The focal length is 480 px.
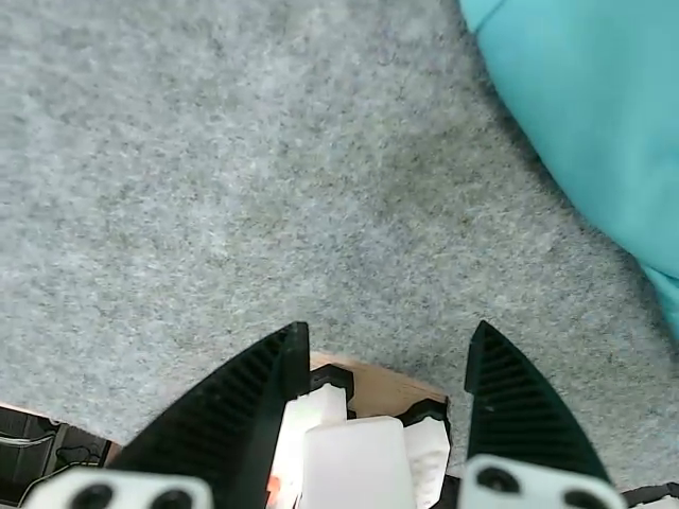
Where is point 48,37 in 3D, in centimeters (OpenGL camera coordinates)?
(-7.4, 5.7, -12.9)

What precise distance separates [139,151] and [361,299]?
9.4 centimetres

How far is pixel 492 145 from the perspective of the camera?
152 millimetres

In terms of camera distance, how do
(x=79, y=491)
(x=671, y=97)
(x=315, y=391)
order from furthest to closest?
(x=315, y=391) > (x=671, y=97) > (x=79, y=491)

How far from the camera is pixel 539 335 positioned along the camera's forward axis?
20.3 centimetres

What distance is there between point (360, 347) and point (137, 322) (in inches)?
3.54

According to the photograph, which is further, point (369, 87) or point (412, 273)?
point (412, 273)

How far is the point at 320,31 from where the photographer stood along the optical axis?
130 millimetres

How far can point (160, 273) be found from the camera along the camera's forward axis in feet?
0.576

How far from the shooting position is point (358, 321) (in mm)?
194

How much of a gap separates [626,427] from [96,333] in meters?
0.256

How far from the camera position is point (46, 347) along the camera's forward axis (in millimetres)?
196

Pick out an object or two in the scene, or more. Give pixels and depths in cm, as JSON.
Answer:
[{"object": "tan wooden board", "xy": [381, 385], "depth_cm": 22.0}]

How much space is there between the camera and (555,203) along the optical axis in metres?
0.165

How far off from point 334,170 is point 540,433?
96mm

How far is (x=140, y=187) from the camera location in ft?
0.510

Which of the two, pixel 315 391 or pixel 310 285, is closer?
pixel 310 285

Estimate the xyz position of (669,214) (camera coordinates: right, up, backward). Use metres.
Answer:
(0.102, 0.011, -0.144)
